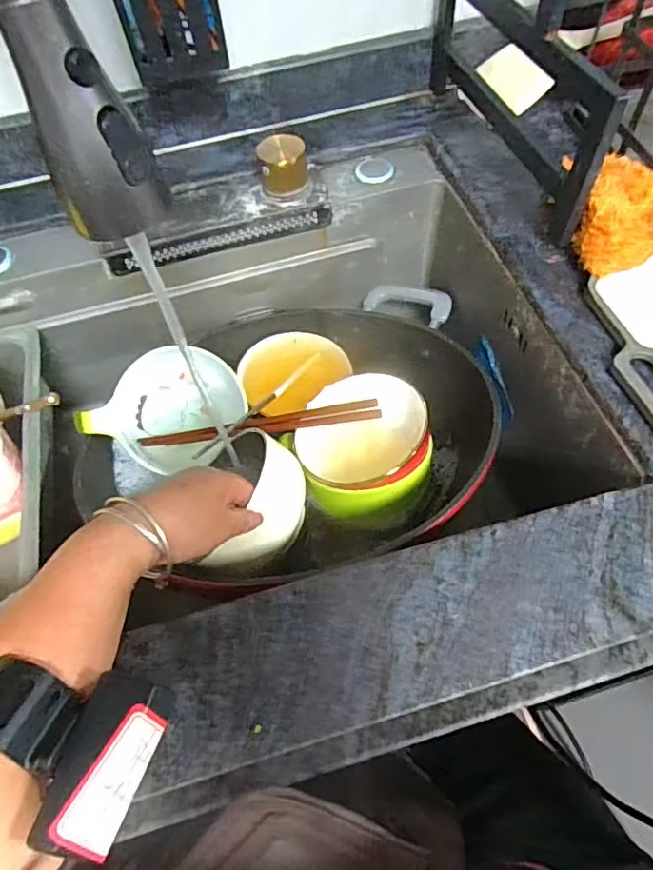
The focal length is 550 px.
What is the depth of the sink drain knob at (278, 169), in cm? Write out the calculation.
Edge pixels: (281, 133), (281, 198)
Real span ≈ 6.2 cm
Span in the image = 198 − 133 = 65 px
Distance = focal length × real span / span in the image = 550 × 6.2 / 65 = 52.5 cm
